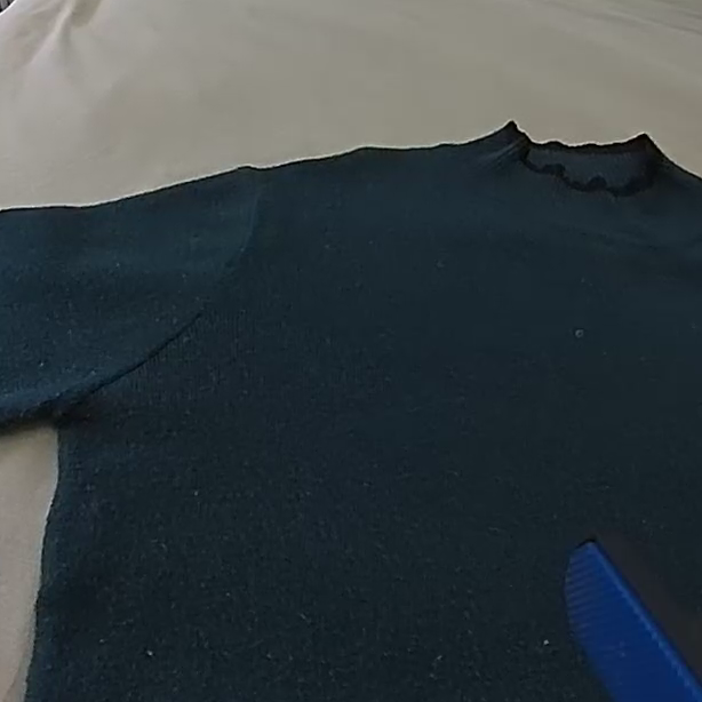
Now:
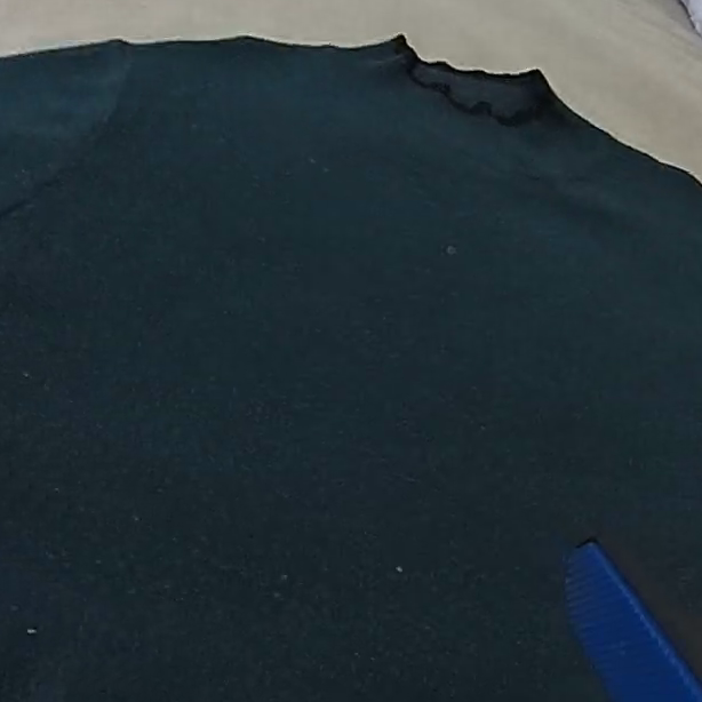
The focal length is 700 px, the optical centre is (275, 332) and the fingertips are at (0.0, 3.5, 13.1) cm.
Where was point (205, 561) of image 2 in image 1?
[366, 650]
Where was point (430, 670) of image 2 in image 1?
out of view
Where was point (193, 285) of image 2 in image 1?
[342, 399]
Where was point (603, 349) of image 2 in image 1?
out of view
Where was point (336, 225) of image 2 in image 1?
[469, 326]
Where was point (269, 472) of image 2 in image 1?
[421, 565]
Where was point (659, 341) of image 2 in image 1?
out of view
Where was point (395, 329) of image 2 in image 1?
[531, 420]
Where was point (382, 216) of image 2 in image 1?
[511, 311]
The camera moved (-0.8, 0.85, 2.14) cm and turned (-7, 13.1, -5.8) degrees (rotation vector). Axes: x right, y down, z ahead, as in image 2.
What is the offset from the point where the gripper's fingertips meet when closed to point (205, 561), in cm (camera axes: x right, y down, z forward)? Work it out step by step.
Match in image 1: (366, 650)
Lens distortion: too large to triangulate
Depth ≈ 18.6 cm
Right of the camera ≈ -2.0 cm
Down from the camera ≈ 6.4 cm
Offset = (right, down, depth) - fingertips = (-2.0, 6.4, 18.6) - (0.0, 3.5, 13.1) = (-2.0, 2.9, 5.5) cm
Between the fingers? no
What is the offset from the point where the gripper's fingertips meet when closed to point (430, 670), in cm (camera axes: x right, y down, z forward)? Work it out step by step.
Match in image 1: out of view, so can't triangulate
Depth ≈ 18.0 cm
Right of the camera ≈ 4.4 cm
Down from the camera ≈ 9.7 cm
Offset = (right, down, depth) - fingertips = (4.4, 9.7, 18.0) - (0.0, 3.5, 13.1) = (4.4, 6.2, 4.9) cm
Between the fingers? no
